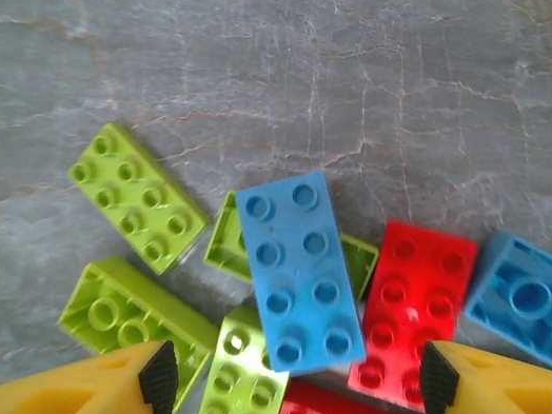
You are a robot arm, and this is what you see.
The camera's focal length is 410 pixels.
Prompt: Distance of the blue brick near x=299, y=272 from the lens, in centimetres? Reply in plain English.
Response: Relative to the camera, the blue brick near x=299, y=272 sits at a depth of 13.6 cm.

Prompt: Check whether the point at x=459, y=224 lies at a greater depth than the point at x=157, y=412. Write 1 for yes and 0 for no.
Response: 1

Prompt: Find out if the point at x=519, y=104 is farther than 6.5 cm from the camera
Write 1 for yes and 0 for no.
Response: 1

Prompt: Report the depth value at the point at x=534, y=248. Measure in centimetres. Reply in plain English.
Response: The scene depth at the point at x=534, y=248 is 12.8 cm.

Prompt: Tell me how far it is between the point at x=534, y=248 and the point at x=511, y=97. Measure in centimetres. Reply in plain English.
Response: The estimated distance from the point at x=511, y=97 to the point at x=534, y=248 is 5.8 cm.

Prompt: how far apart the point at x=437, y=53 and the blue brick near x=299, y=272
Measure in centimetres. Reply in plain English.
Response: Between the point at x=437, y=53 and the blue brick near x=299, y=272, the distance is 9.9 cm.

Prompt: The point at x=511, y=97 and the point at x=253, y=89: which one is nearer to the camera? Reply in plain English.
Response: Between the point at x=511, y=97 and the point at x=253, y=89, the one that comes first in depth is the point at x=511, y=97.

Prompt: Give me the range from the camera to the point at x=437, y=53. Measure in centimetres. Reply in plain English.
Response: The point at x=437, y=53 has a depth from the camera of 15.4 cm.

